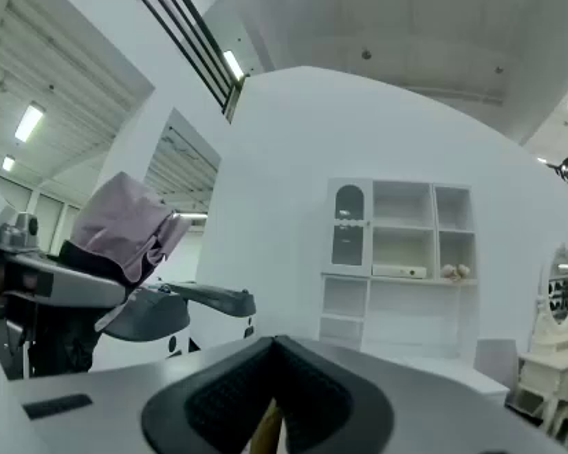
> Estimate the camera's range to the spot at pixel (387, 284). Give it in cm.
about 130.9 centimeters
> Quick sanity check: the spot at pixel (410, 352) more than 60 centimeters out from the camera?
yes
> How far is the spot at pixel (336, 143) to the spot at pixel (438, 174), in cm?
about 84.6 centimeters
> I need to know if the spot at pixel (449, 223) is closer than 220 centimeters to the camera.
yes
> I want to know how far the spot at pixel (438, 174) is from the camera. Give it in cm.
about 138.0 centimeters
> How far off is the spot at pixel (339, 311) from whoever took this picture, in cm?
about 133.7 centimeters
